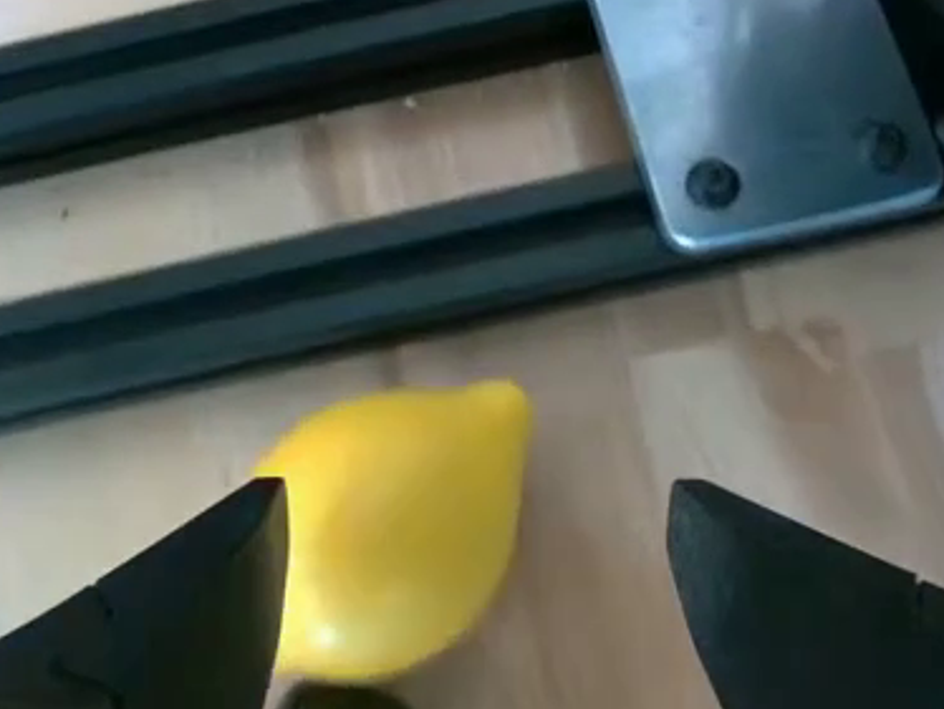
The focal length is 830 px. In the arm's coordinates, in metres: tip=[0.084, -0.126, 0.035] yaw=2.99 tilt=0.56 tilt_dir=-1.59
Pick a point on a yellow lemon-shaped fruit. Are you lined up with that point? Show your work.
Yellow lemon-shaped fruit: at (387, 528)
Going straight down, the gripper lands at: (503, 521)
Gap right in the picture ~ -0.018 m
Gap up in the picture ~ -0.002 m
Picture right, in the arm's axes = (cos(yaw), sin(yaw)) = (cos(2.99), sin(2.99)) = (-0.989, 0.151)
Picture up, in the arm's axes = (-sin(yaw), cos(yaw)) = (-0.151, -0.989)
Move = gap right * picture right + gap up * picture up = -0.018 * (-0.989, 0.151) + (-0.002) * (-0.151, -0.989) = (0.018, -0.001) m
New position = tip + move = (0.084, -0.126) + (0.018, -0.001) = (0.102, -0.127) m
Length of the move = sqrt(0.018**2 + (-0.001)**2) = 0.018 m
Lined up (within 0.02 m)? 0.018 < 0.02, so yes
